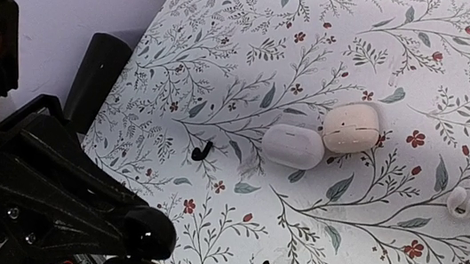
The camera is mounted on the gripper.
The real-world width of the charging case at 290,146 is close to 3.7 cm.
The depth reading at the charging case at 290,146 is 27.8 cm.
